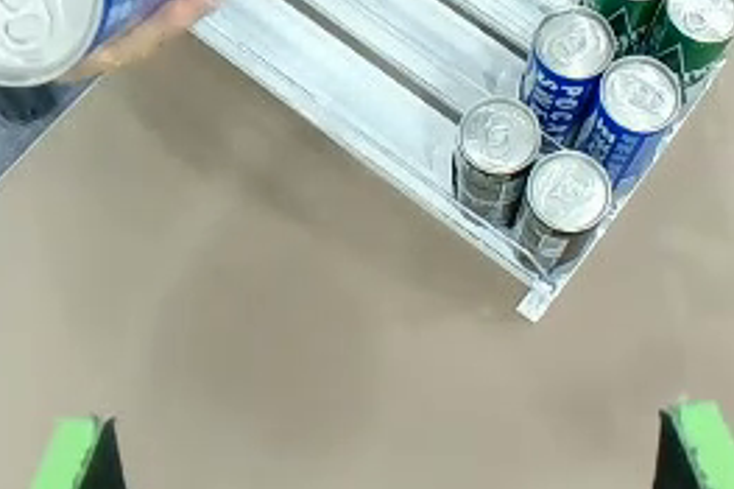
If the robot exchanged the positions of the dark can located at [495, 135] and the blue beverage can located at [640, 88], would the blue beverage can located at [640, 88] appear on the left or right of the dark can located at [495, 135]?
=> left
Reading across the image the way English is read, which one comes later, the dark can located at [495, 135] or the blue beverage can located at [640, 88]?
=> the blue beverage can
